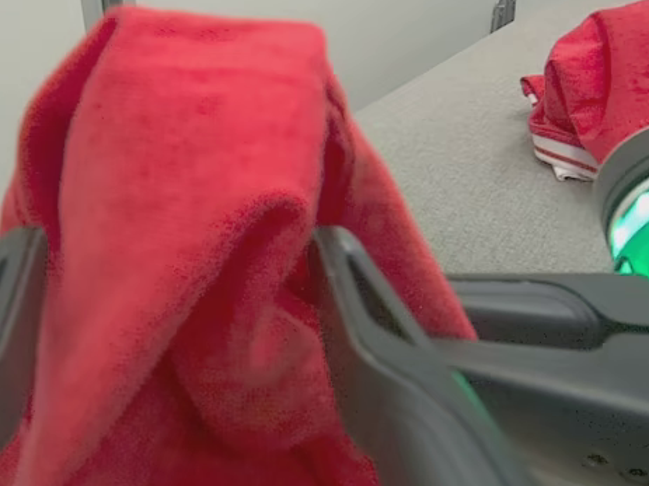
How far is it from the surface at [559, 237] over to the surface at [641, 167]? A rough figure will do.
0.29 m
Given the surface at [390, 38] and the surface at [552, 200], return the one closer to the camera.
The surface at [552, 200]
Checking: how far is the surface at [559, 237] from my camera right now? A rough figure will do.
0.45 m
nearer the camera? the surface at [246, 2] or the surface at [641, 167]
The surface at [641, 167]
